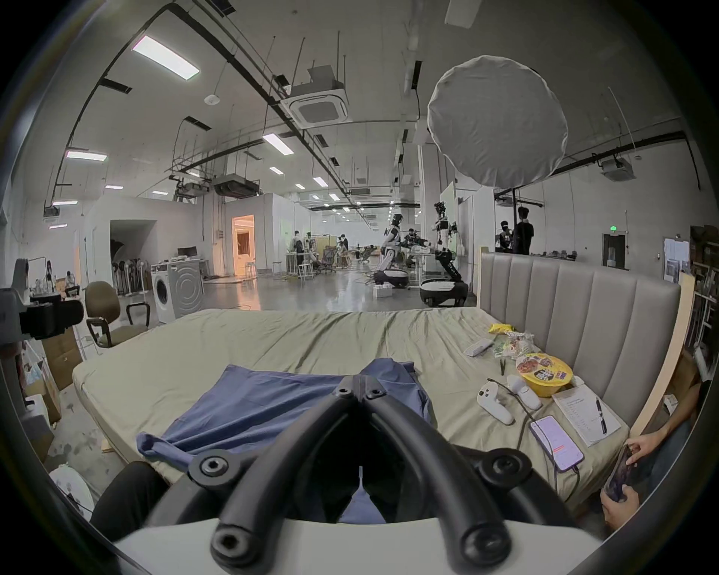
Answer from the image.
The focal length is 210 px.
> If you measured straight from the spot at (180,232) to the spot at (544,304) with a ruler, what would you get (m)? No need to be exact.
8.7 metres.
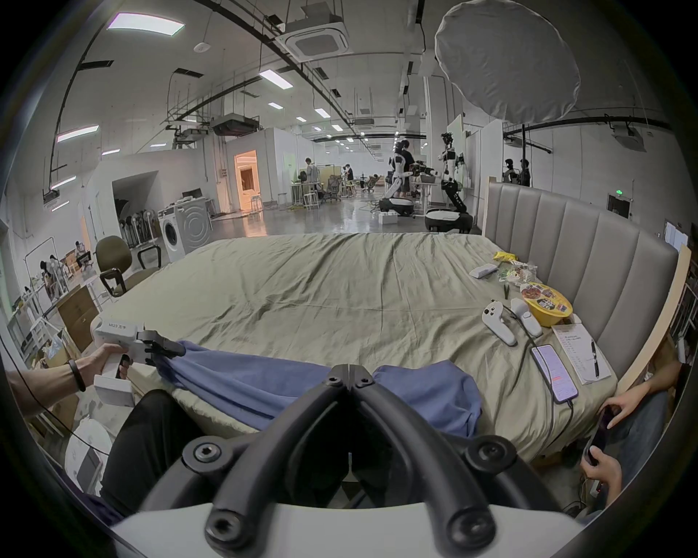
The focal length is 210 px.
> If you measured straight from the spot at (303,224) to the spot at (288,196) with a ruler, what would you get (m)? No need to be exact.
3.5 metres.
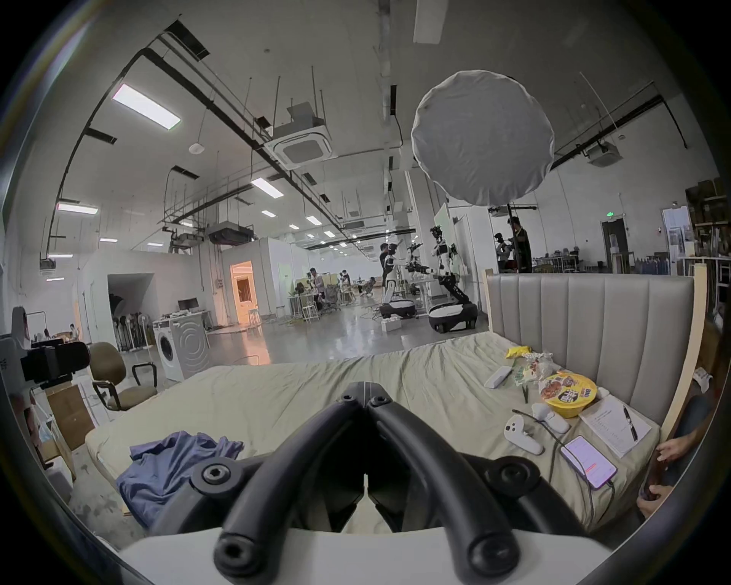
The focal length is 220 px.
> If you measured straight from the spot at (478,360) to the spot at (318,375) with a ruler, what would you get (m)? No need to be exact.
0.8 metres.
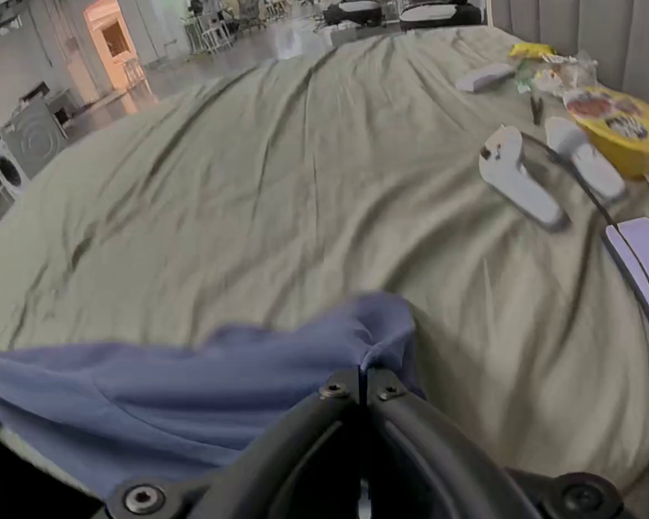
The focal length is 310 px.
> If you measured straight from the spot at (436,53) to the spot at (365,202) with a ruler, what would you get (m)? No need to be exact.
0.6 metres.
